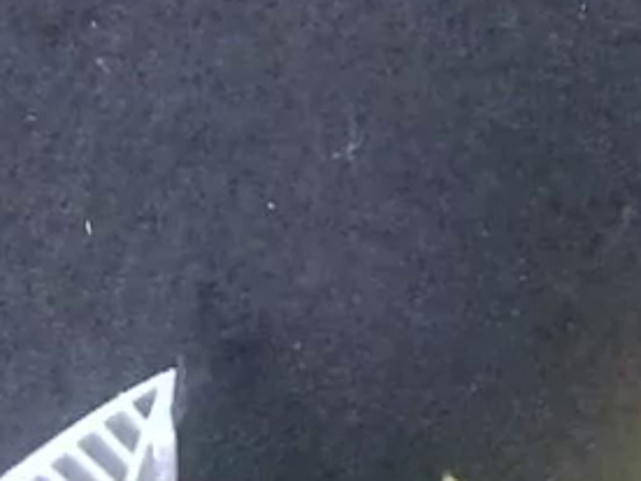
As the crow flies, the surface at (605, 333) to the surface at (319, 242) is 2.0in.
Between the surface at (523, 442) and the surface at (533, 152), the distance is 1.9in.
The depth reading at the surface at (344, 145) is 6.5in.
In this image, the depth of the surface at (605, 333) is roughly 6.8in.
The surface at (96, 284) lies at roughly 5.9in from the camera.
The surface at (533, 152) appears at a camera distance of 6.9in.
